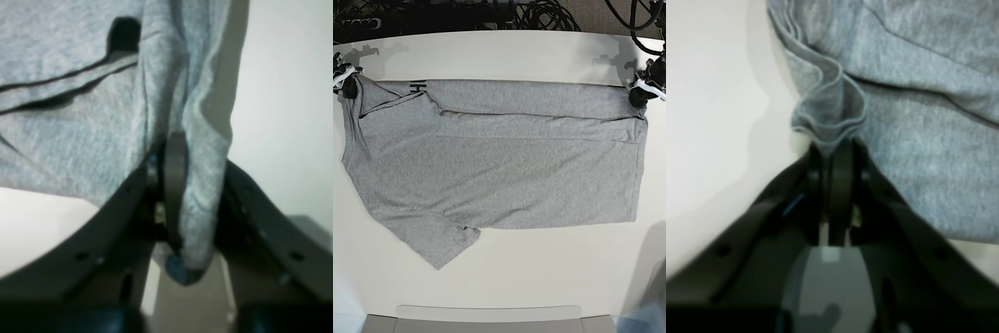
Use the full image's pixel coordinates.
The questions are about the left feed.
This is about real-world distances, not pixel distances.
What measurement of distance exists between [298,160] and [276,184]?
0.051 ft

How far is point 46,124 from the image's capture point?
0.14 meters

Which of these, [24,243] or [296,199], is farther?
[24,243]

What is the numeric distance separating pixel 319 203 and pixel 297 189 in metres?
0.01

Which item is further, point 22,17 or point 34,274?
point 22,17

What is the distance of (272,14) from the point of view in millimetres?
108

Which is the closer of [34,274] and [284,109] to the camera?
[34,274]

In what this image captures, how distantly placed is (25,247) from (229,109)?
14.8 centimetres

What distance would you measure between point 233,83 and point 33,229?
14.3 cm

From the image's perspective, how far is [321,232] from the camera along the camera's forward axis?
0.11 meters

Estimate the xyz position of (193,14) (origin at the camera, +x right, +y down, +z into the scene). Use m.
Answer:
(0.013, -0.071, 0.118)

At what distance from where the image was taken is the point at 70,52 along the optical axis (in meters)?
0.14

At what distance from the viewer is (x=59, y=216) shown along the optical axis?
0.509 feet

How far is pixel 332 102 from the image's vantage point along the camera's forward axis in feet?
0.33

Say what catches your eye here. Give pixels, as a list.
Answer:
- cloth [195,185]

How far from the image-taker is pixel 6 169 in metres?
0.15

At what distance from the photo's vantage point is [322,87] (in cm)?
10.2

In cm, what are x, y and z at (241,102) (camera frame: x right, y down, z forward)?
(3.5, -3.0, 11.6)
